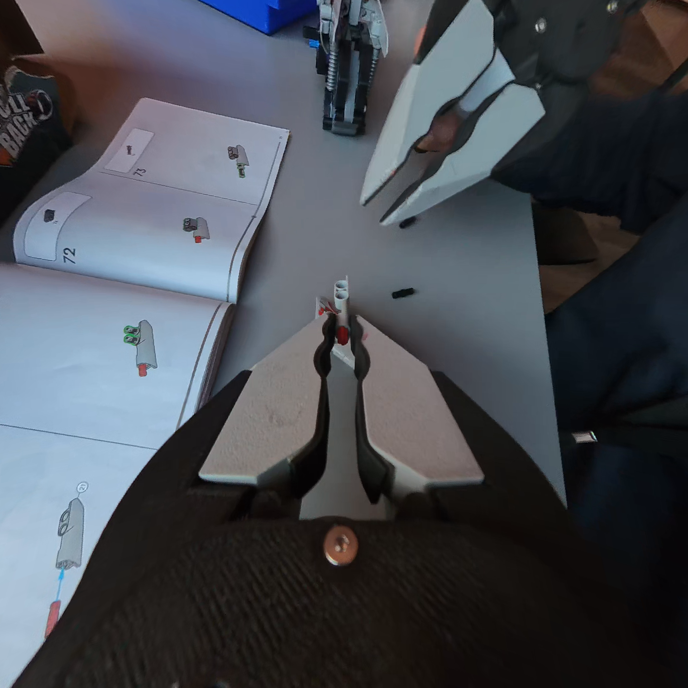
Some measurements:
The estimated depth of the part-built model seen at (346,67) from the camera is 0.228 metres.
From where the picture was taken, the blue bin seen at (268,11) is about 0.309 metres away.
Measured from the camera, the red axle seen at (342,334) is 0.138 metres away.
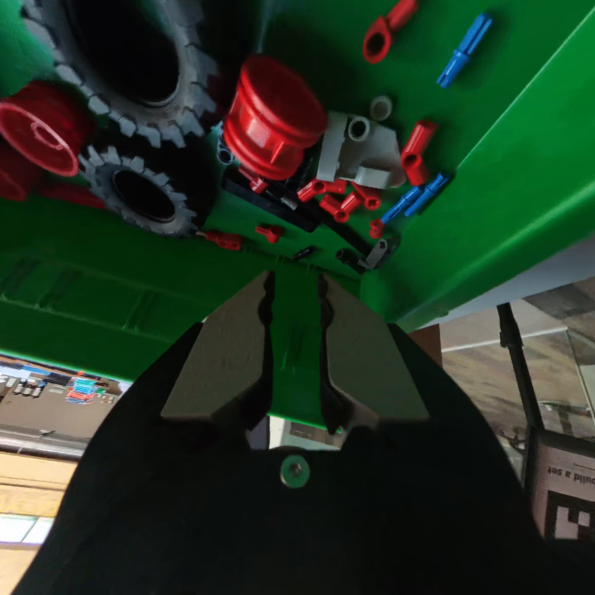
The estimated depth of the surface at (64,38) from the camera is 0.070 metres.
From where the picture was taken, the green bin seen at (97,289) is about 0.147 metres away.
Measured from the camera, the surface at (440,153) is 0.100 metres away.
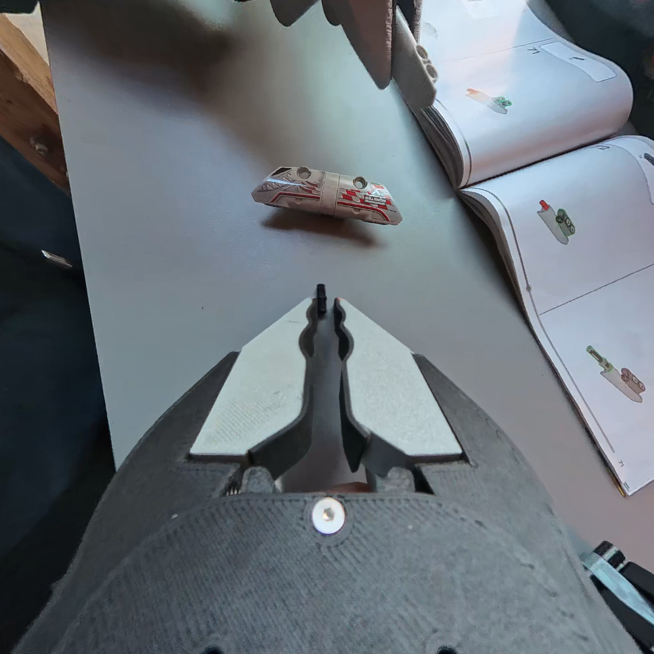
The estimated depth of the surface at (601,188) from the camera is 0.165 metres.
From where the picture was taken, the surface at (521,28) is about 0.203 metres away.
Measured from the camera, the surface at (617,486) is 0.147 metres away.
